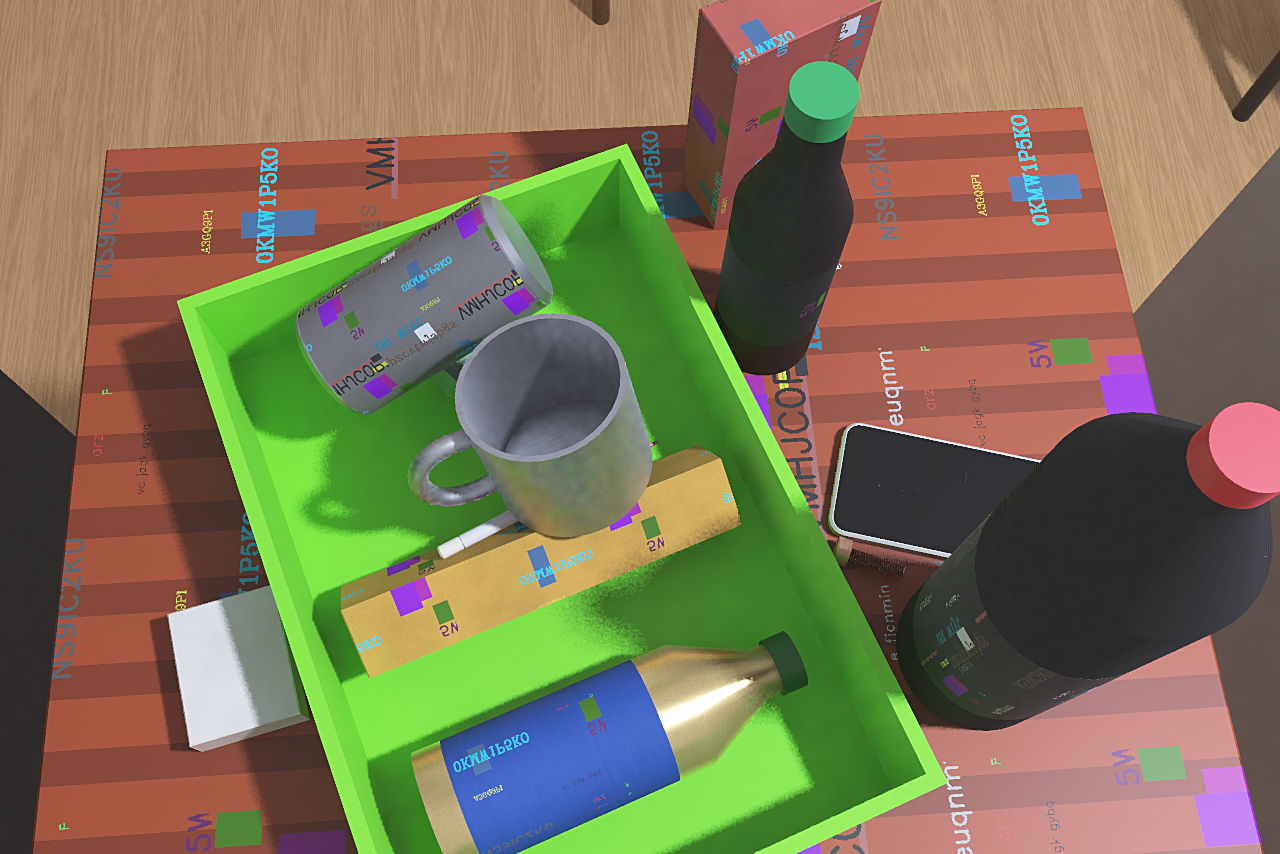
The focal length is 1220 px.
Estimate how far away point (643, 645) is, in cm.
66.0
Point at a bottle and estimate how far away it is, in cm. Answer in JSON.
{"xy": [789, 226], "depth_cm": 58.1}
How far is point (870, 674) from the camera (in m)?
0.60
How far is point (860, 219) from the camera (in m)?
0.77
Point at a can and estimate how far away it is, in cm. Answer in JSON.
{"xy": [422, 306], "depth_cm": 60.8}
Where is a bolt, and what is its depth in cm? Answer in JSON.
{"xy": [864, 558], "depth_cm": 67.4}
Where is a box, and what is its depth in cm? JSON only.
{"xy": [235, 669], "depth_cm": 63.1}
